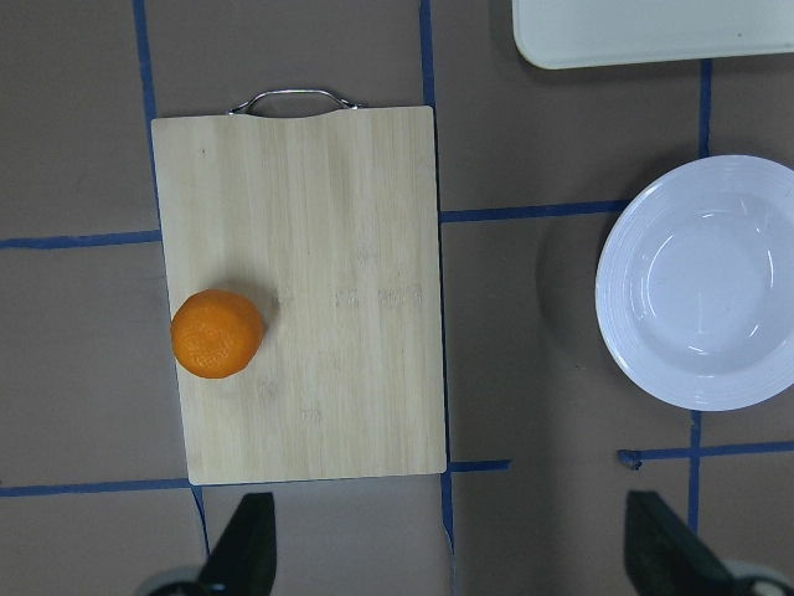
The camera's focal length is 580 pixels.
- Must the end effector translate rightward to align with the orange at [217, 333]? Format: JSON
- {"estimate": false}
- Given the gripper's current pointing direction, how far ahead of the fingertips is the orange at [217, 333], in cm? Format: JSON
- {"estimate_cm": 28.9}
